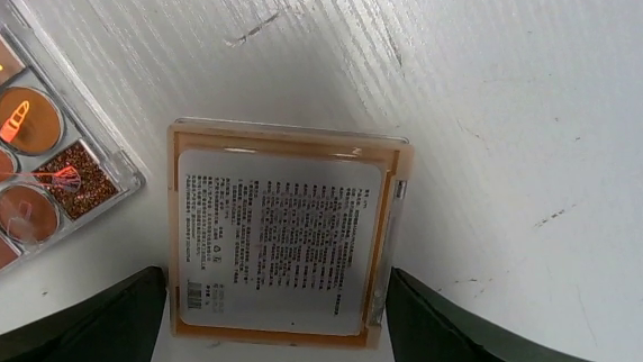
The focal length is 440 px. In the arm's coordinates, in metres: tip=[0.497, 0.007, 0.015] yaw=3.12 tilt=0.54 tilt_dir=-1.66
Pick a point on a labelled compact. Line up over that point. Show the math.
Labelled compact: at (282, 251)
Spot straight below the gripper: (273, 277)
Gap right in the image ≈ 0.003 m
Gap up in the image ≈ 0.013 m
Image right, in the arm's axes = (cos(yaw), sin(yaw)) = (cos(3.12), sin(3.12)) = (-1.000, 0.022)
Image up, in the arm's axes = (-sin(yaw), cos(yaw)) = (-0.022, -1.000)
Move = gap right * image right + gap up * image up = 0.003 * (-1.000, 0.022) + 0.013 * (-0.022, -1.000) = (-0.003, -0.013) m
New position = tip + move = (0.497, 0.007) + (-0.003, -0.013) = (0.494, -0.006) m
Distance to move = sqrt((-0.003)^2 + (-0.013)^2) = 0.013 m
Lined up to begin with (within 0.02 m)? 0.013 < 0.02, so yes
